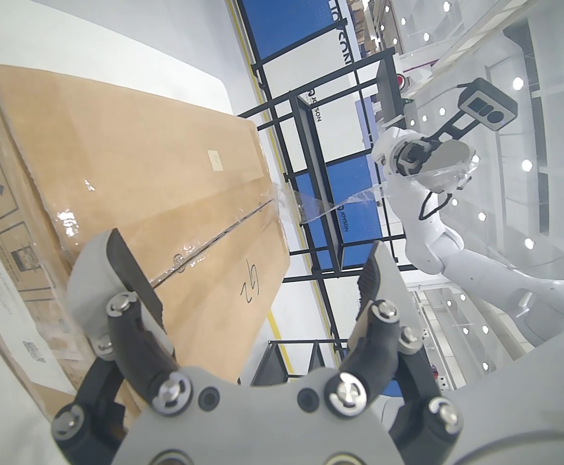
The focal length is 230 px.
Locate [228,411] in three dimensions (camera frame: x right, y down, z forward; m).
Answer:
(-0.013, 0.043, 0.053)

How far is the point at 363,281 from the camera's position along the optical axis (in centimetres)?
11.1

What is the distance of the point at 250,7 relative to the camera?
251.7cm

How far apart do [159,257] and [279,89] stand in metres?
3.220

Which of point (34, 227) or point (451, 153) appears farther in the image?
point (451, 153)

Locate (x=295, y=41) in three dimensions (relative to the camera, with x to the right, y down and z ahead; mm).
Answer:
(157, -2170, 2593)

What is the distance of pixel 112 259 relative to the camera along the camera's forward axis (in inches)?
3.32

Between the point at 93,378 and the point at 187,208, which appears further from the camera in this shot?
the point at 187,208

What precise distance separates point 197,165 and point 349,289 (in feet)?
11.405

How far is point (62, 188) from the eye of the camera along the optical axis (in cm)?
9.0

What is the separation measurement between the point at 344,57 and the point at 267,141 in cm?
124.4

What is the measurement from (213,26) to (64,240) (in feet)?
9.049

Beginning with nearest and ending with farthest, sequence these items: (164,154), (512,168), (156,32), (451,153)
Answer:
(164,154), (451,153), (156,32), (512,168)

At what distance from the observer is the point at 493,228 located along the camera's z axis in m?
4.630

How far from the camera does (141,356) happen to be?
0.066 m

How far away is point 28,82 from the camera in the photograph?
0.082m

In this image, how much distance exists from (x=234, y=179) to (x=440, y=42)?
18.434 feet

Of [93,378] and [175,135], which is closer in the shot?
[93,378]

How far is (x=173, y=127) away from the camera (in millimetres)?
169

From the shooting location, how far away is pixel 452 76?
4.401 metres

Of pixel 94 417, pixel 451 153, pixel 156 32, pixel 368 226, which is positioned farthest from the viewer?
pixel 368 226

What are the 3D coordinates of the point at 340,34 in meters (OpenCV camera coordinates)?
(0.648, -2.163, 2.509)

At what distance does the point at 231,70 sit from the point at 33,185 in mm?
2657
